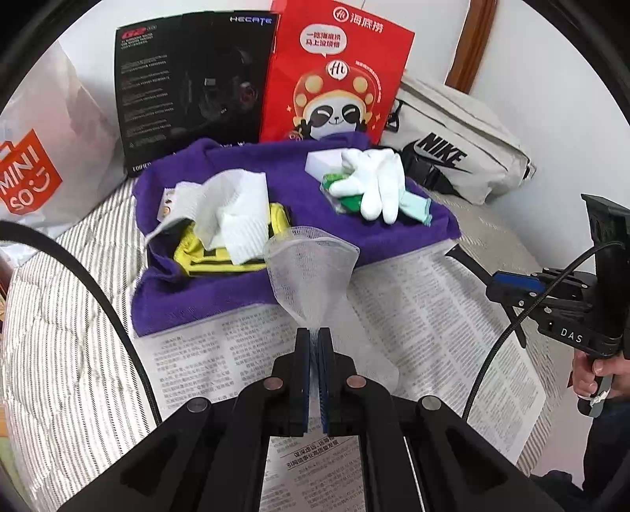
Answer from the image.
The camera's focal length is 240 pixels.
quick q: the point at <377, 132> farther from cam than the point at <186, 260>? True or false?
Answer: true
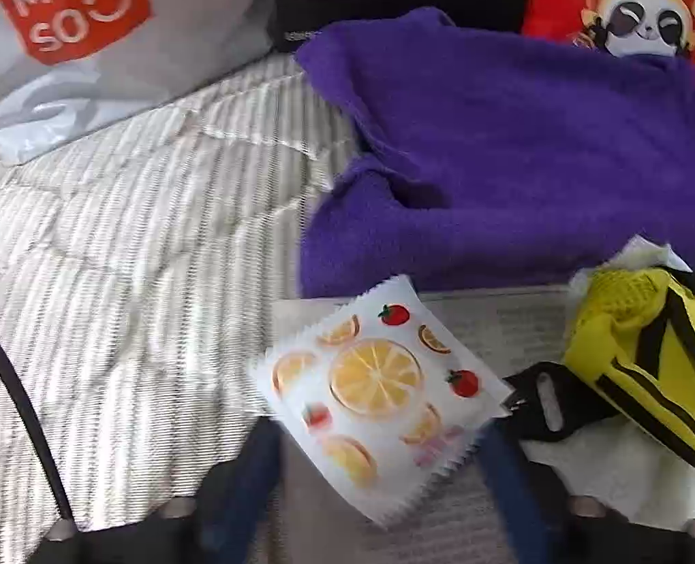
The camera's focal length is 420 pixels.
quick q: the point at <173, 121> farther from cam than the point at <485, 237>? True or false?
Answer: true
